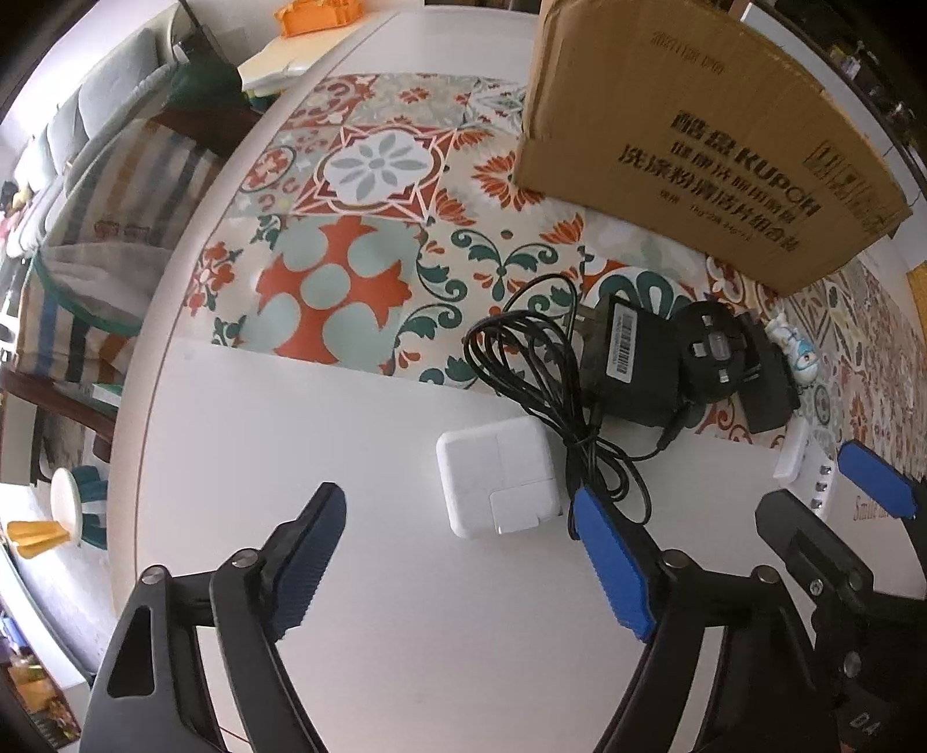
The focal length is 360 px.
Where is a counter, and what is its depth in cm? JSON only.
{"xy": [360, 580], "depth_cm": 14.8}
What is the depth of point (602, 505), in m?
0.10
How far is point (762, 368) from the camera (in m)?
0.15
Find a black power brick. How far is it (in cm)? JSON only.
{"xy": [632, 365], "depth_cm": 13.8}
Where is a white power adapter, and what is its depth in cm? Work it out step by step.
Location: (499, 476)
Edges: (443, 489), (556, 466)
Apparent size = √((556 − 443)² + (489 − 466)²) = 115 px
Physical size ≈ 4.4 cm
Depth = focal length × physical size / apparent size = 360 × 4.4 / 115 = 13.8 cm
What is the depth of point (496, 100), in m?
0.22
